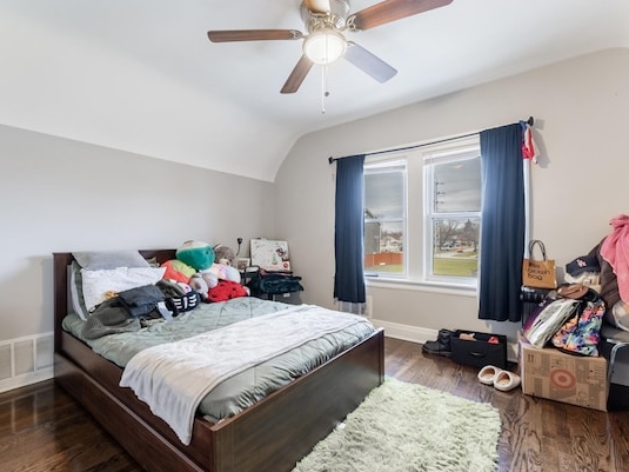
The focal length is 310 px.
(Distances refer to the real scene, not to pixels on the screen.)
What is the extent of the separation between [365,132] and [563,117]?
1.81 metres

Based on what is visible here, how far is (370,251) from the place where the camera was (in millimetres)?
3944

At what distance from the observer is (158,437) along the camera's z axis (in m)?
1.42

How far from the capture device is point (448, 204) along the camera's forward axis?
134 inches

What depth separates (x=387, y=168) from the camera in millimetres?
3745

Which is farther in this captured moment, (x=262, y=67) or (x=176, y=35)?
(x=262, y=67)

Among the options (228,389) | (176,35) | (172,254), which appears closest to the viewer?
(228,389)

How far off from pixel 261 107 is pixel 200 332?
2.51 meters

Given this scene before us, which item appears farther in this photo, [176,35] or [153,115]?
[153,115]

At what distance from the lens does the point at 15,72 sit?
83.7 inches

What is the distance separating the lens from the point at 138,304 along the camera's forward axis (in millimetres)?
2192

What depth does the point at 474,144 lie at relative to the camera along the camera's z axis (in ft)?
10.3

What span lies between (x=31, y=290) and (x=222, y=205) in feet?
6.93

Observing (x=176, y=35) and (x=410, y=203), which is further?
(x=410, y=203)

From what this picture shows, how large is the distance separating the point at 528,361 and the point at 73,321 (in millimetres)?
3445

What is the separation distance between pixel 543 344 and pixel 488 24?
7.47ft

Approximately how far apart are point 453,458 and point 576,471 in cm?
59

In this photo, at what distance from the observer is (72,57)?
7.29 feet

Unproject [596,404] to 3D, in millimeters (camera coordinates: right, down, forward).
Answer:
(1860, 1117, 2166)

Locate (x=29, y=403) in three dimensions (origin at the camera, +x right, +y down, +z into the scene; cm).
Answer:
(-202, 118, 208)

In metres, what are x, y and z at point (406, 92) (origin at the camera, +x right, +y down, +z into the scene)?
(0.90, -1.42, 3.20)

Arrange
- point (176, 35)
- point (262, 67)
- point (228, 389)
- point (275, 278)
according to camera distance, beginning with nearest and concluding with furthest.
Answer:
point (228, 389)
point (176, 35)
point (262, 67)
point (275, 278)

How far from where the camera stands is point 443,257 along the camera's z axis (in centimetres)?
345
